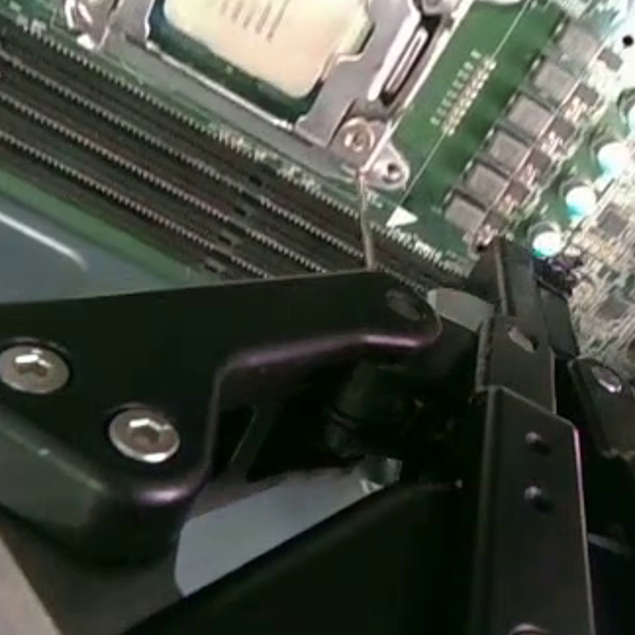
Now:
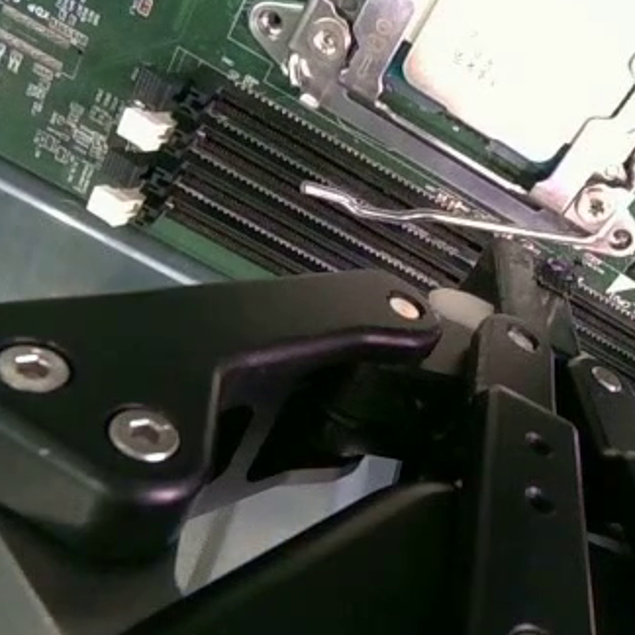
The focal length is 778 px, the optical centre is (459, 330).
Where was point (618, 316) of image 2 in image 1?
[400, 249]
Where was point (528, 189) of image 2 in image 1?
[293, 124]
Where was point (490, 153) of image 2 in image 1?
[258, 91]
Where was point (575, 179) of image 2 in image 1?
[333, 113]
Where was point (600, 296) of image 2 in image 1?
[382, 230]
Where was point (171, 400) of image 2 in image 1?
on the gripper
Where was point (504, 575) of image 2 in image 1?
on the gripper
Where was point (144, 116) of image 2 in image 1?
out of view
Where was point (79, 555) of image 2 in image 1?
on the gripper
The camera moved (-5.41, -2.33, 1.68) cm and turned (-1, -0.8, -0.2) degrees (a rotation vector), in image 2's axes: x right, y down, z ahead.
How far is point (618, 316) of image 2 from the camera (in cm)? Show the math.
In image 1: (400, 249)
Lens distortion: small
Corrected for the turn = (400, 249) rotated by (1, 0.8, 0.2) degrees = (411, 235)
Parallax in x = 411 − 618 = -207 px
Pixels from centre = 411 − 459 = -48 px
Depth = (focal length × move right − pixels from centre × move ahead) ÷ parallax = (778 × (-5.41) − (-48) × 1.68) ÷ (-207) = (-4208.98 − (-80.64)) ÷ (-207) = -4128.34 ÷ (-207) = 19.9 cm
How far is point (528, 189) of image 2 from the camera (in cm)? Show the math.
In image 1: (293, 124)
Lens distortion: small
Corrected for the turn = (293, 124) rotated by (1, 0.8, 0.2) degrees = (304, 109)
Parallax in x = 304 − 528 = -224 px
Pixels from centre = 304 − 459 = -155 px
Depth = (focal length × move right − pixels from centre × move ahead) ÷ parallax = (778 × (-5.41) − (-155) × 1.68) ÷ (-224) = (-4208.98 − (-260.4)) ÷ (-224) = -3948.58 ÷ (-224) = 17.6 cm
